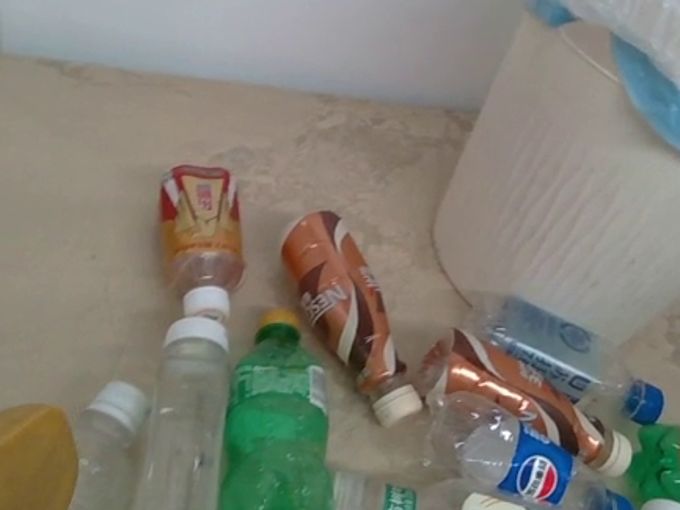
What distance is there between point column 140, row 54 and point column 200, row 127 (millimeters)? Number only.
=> 130
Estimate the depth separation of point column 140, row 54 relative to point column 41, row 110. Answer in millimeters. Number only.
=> 100
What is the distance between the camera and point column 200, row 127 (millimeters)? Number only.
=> 607
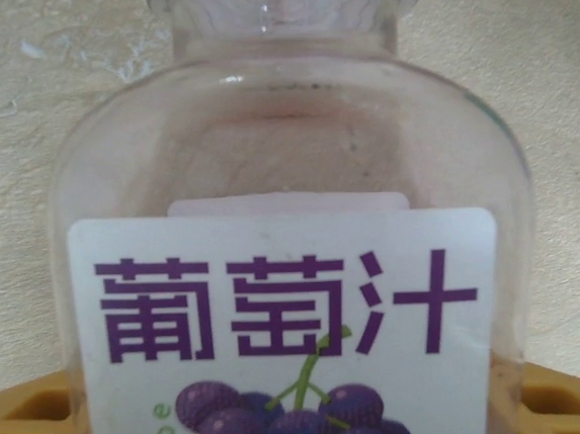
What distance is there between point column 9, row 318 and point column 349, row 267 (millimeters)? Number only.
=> 84
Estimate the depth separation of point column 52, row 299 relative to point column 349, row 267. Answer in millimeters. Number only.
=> 37
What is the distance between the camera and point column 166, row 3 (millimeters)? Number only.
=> 83
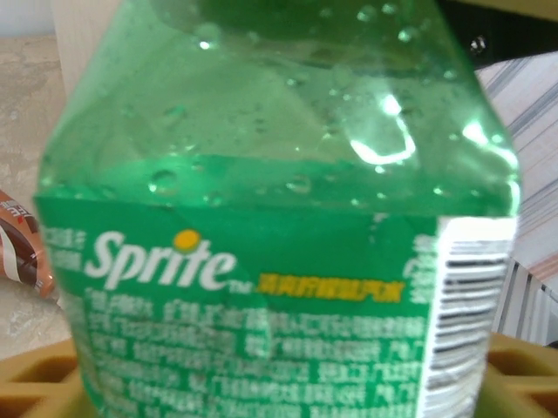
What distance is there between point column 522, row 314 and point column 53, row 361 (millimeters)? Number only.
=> 687
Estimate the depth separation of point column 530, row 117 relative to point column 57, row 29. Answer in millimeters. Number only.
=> 245
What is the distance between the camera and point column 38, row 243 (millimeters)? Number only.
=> 293
